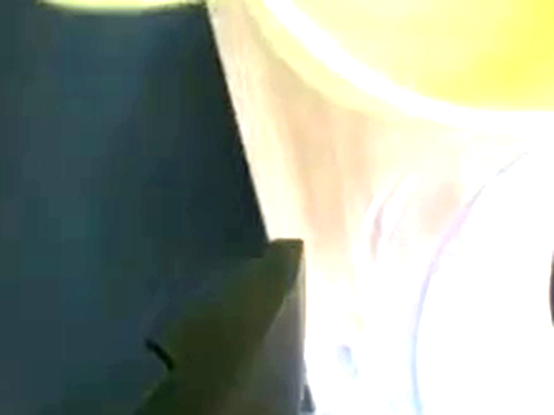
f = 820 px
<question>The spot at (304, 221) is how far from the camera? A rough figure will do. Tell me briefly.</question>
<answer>Maybe 0.21 m.</answer>
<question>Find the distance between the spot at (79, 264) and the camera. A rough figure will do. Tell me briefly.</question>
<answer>Depth: 0.25 m.</answer>
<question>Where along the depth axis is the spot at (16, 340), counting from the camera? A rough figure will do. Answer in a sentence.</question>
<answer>It's about 0.25 m away.</answer>
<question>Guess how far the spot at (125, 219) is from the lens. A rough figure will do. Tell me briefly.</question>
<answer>Depth: 0.24 m.</answer>
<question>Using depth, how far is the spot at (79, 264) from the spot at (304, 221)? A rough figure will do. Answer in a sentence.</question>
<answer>I get 0.08 m.</answer>
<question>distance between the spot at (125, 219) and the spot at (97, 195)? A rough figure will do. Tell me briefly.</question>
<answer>About 0.01 m, straight-line.</answer>
